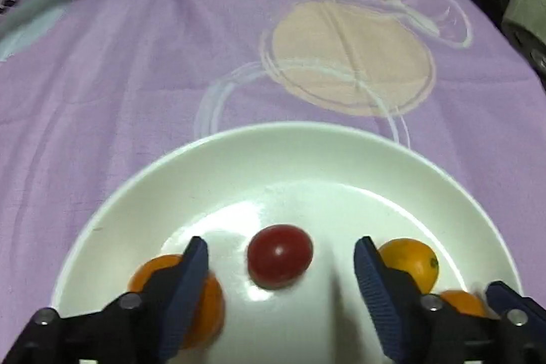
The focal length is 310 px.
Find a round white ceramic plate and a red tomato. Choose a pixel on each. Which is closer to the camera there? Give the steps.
Round white ceramic plate: pixel (454, 186), depth ≈ 15.9 cm
Red tomato: pixel (279, 256), depth ≈ 13.5 cm
Compare the depths: 13.5 < 15.9
Answer: red tomato
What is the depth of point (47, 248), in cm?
14.9
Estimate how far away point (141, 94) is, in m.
0.217
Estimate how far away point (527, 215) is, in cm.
18.5
